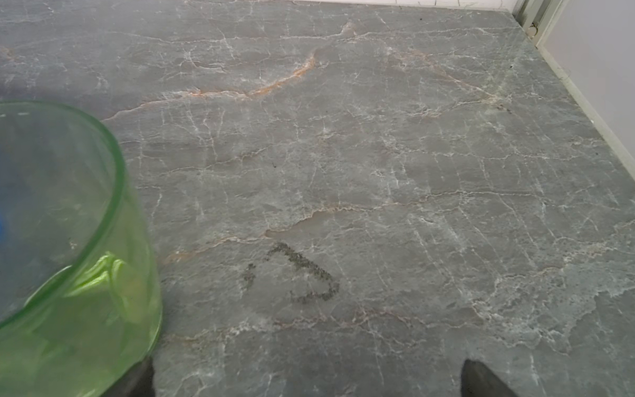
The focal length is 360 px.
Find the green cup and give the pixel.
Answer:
(15, 259)

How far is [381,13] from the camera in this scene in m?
0.358

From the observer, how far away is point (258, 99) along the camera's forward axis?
26.7 centimetres

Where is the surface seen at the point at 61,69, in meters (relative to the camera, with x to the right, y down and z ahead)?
(-0.204, -0.097, 0.272)

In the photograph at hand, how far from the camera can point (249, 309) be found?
0.175 m

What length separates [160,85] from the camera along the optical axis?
26.8 cm

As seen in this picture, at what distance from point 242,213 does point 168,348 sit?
0.245 feet

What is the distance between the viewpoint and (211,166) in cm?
22.5

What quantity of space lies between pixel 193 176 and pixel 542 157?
23.8cm

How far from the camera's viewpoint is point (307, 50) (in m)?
0.311

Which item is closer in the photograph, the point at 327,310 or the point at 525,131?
the point at 327,310

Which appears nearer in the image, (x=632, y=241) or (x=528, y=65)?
(x=632, y=241)

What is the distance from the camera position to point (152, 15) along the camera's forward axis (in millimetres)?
327

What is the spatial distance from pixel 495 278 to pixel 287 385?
12.1 cm

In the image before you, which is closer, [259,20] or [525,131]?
[525,131]

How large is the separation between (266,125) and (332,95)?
6.1 cm

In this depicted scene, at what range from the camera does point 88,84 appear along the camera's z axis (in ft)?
0.866

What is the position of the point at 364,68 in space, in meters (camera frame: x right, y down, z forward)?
(0.040, -0.105, 0.301)
